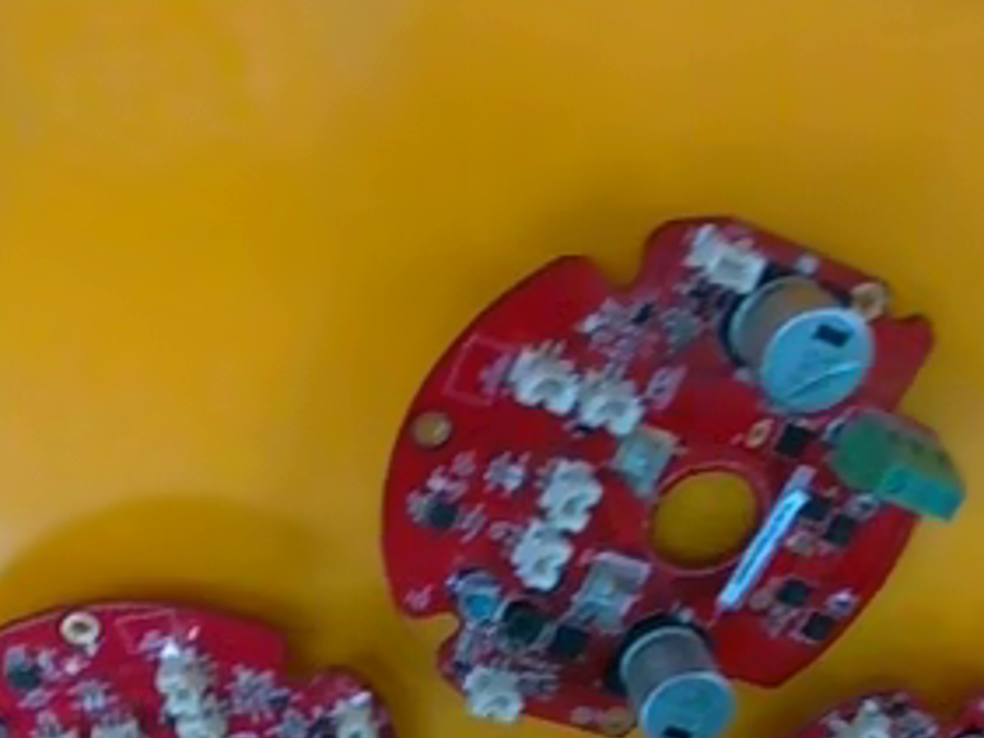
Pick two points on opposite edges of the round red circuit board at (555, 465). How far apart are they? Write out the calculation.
True size ≈ 7.7 cm
Opposite edges: (392, 450), (856, 494)
Size in pixels = sqrt((856 - 392)^2 + (494 - 450)^2) = 466 px
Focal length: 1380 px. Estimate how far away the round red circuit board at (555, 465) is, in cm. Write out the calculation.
Distance = focal length * true size / size in pixels = 1380 * 7.7 / 466 = 22.8 cm
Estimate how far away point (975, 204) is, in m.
0.207
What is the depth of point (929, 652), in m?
0.243
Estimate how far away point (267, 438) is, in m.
0.227
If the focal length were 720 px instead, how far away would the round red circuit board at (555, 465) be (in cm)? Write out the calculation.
Distance = focal length * true size / size in pixels = 720 * 7.7 / 466 = 11.9 cm
